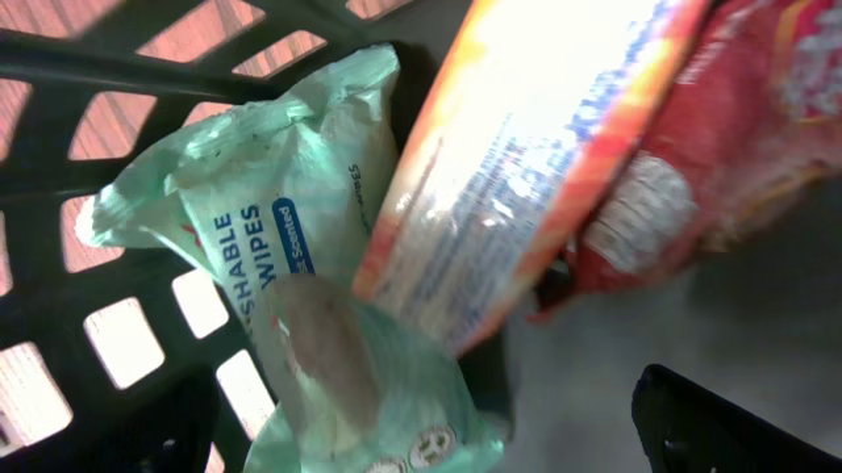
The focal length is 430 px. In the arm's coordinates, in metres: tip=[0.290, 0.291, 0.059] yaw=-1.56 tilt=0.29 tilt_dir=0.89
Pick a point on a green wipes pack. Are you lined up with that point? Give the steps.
Green wipes pack: at (316, 275)
Where the gripper would land: (432, 357)
Offset right in the image ≈ -0.025 m
Offset up in the image ≈ 0.024 m
Image right, in the arm's axes = (cos(yaw), sin(yaw)) = (cos(-1.56), sin(-1.56)) = (0.011, -1.000)
Image up, in the arm's axes = (-sin(yaw), cos(yaw)) = (1.000, 0.011)
Move = offset right · image right + offset up · image up = -0.025 · (0.011, -1.000) + 0.024 · (1.000, 0.011) = (0.024, 0.025) m
Target = tip + move = (0.290, 0.291) + (0.024, 0.025) = (0.314, 0.316) m
Length of the move = √(0.024² + 0.025²) = 0.035 m
Lined up (within 0.02 m)? 0.035 ≥ 0.02, so no
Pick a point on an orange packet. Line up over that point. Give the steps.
Orange packet: at (528, 157)
Where the gripper would land: (432, 357)
Offset right in the image ≈ 0.019 m
Offset up in the image ≈ 0.053 m
Image right, in the arm's axes = (cos(yaw), sin(yaw)) = (cos(-1.56), sin(-1.56)) = (0.011, -1.000)
Image up, in the arm's axes = (-sin(yaw), cos(yaw)) = (1.000, 0.011)
Move = offset right · image right + offset up · image up = 0.019 · (0.011, -1.000) + 0.053 · (1.000, 0.011) = (0.053, -0.018) m
Target = tip + move = (0.290, 0.291) + (0.053, -0.018) = (0.343, 0.273) m
Length of the move = √(0.053² + (-0.018)²) = 0.056 m
Lined up before moving (within 0.02 m)? 0.056 ≥ 0.02, so no
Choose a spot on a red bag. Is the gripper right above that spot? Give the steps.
Red bag: at (737, 145)
Where the gripper would land: (432, 357)
Offset right in the image ≈ 0.055 m
Offset up in the image ≈ 0.054 m
Image right, in the arm's axes = (cos(yaw), sin(yaw)) = (cos(-1.56), sin(-1.56)) = (0.011, -1.000)
Image up, in the arm's axes = (-sin(yaw), cos(yaw)) = (1.000, 0.011)
Move = offset right · image right + offset up · image up = 0.055 · (0.011, -1.000) + 0.054 · (1.000, 0.011) = (0.055, -0.054) m
Target = tip + move = (0.290, 0.291) + (0.055, -0.054) = (0.345, 0.237) m
Length of the move = √(0.055² + (-0.054)²) = 0.077 m
Lined up (within 0.02 m)? 0.077 ≥ 0.02, so no
